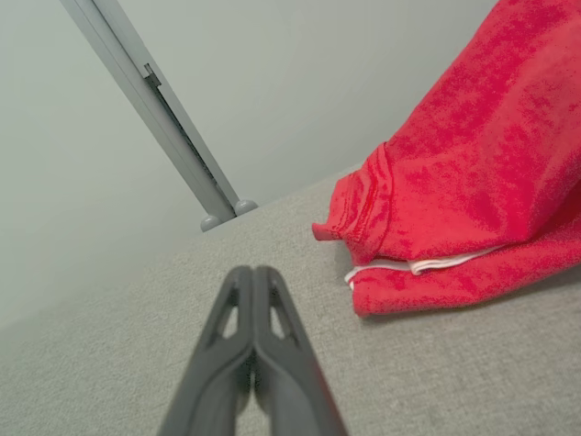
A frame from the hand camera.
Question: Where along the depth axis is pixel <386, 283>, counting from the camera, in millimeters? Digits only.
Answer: 244

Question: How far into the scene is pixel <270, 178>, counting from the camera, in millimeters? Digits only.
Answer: 761

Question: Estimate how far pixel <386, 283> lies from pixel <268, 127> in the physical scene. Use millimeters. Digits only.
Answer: 509

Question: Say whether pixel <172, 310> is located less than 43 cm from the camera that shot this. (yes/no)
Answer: Yes

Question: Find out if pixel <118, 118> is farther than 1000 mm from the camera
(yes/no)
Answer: No

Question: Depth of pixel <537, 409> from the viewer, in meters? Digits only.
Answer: 0.173

